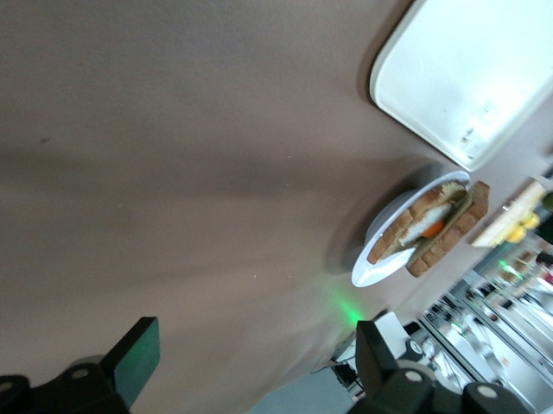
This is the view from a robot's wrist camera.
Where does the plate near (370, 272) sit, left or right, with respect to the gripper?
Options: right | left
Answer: right
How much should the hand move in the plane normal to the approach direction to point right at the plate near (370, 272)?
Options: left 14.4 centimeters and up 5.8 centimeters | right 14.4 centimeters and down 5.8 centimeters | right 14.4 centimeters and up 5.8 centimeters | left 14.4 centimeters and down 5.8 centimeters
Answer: right 14.4 centimeters and down 5.8 centimeters
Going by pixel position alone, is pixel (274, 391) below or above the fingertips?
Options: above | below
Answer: below
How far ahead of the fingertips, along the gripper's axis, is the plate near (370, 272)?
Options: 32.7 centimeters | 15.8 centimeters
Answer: 32.7 centimeters
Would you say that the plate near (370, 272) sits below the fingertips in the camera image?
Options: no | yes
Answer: no
